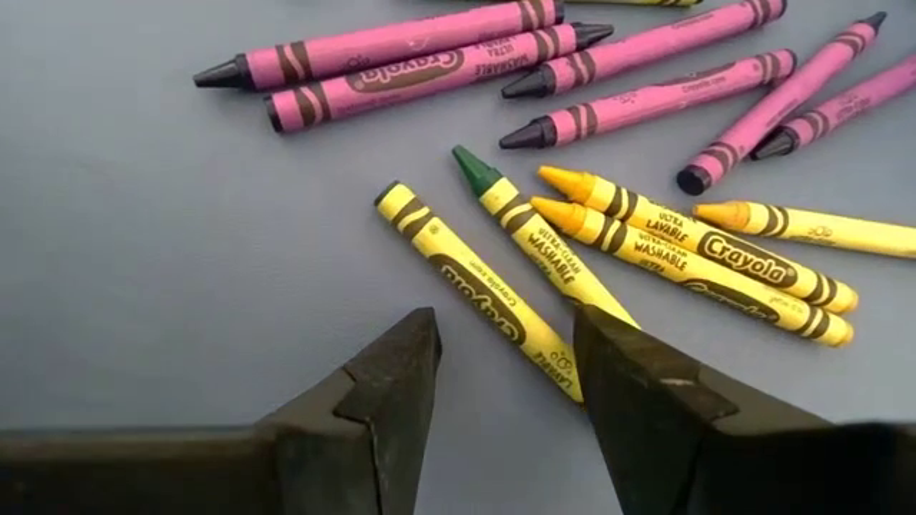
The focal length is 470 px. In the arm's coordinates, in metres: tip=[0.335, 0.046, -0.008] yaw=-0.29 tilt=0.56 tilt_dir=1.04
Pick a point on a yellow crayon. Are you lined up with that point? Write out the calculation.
Yellow crayon: pixel (475, 283)
Where the gripper would land: (499, 334)
Offset right in the picture ≈ -0.006 m
Offset up in the picture ≈ 0.012 m
Picture right, in the arm's axes = (cos(yaw), sin(yaw)) = (cos(-0.29), sin(-0.29)) = (0.958, -0.286)
Picture up, in the arm's axes = (-sin(yaw), cos(yaw)) = (0.286, 0.958)
Move = offset right · picture right + offset up · picture up = -0.006 · (0.958, -0.286) + 0.012 · (0.286, 0.958) = (-0.002, 0.013) m
Goal = tip + move = (0.335, 0.046) + (-0.002, 0.013) = (0.333, 0.059) m
Distance to move = √((-0.002)² + 0.013²) = 0.013 m
Lined up (within 0.02 m)? 0.013 < 0.02, so yes
